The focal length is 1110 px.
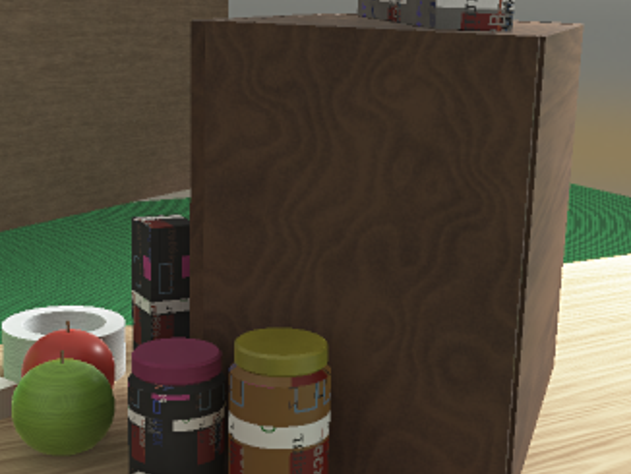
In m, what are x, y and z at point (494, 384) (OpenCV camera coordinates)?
(0.122, 0.101, 0.751)

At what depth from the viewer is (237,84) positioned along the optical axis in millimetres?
763

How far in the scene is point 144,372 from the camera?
0.752 metres

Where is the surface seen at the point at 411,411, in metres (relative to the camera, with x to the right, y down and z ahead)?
(0.067, 0.122, 0.774)

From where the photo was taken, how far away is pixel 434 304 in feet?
2.469

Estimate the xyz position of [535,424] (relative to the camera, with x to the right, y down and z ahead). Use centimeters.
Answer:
(18.6, 15.9, 93.2)

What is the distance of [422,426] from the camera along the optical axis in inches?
30.45

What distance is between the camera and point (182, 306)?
0.854 metres

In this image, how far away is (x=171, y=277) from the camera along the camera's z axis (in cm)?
84.4

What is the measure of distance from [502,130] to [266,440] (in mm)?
253

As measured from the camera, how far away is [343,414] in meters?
0.790

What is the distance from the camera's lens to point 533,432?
3.020ft

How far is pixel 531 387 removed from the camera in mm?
858
